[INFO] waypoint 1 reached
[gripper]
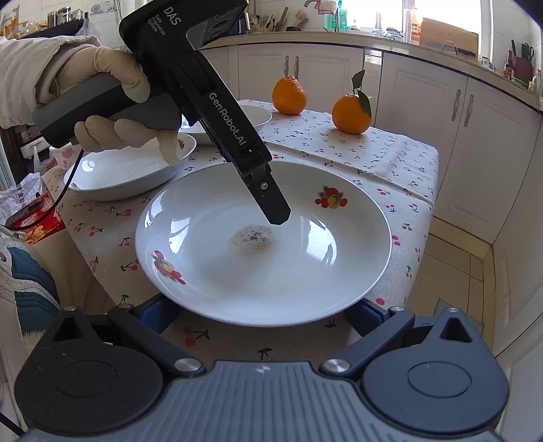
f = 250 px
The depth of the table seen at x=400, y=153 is 39.1 centimeters.
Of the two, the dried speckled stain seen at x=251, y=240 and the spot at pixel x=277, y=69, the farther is the spot at pixel x=277, y=69.
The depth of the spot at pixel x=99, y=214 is 23.1 centimeters.
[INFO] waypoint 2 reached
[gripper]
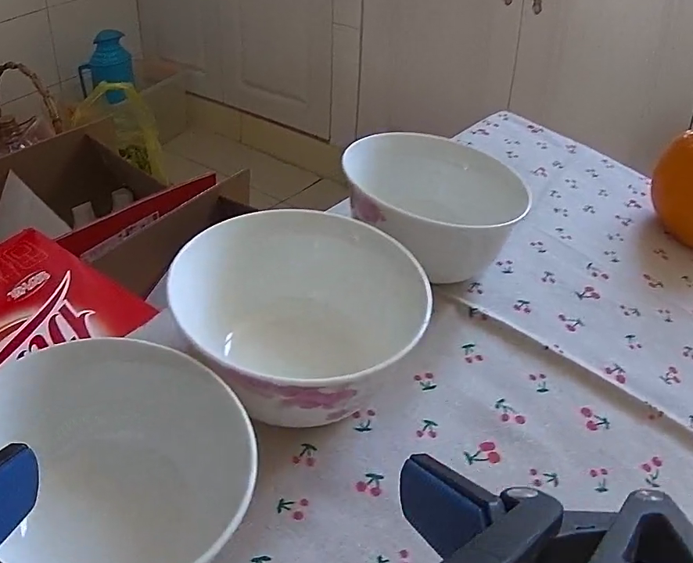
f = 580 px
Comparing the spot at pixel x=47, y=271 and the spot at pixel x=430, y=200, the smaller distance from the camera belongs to the spot at pixel x=430, y=200.
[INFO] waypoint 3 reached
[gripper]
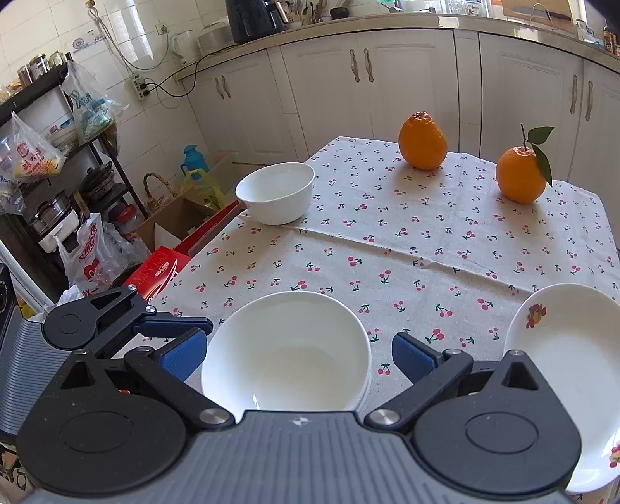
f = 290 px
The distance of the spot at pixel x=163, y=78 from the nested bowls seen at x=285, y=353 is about 191.7 centimeters.
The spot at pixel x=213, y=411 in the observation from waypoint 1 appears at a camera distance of 4.1 centimeters.
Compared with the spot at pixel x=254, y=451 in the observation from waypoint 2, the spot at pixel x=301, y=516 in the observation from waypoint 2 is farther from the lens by 4.0 centimeters.
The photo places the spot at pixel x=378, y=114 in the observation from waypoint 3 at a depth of 103.8 centimeters.
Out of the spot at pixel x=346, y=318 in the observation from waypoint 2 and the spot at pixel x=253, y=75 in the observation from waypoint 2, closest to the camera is the spot at pixel x=346, y=318 in the observation from waypoint 2.
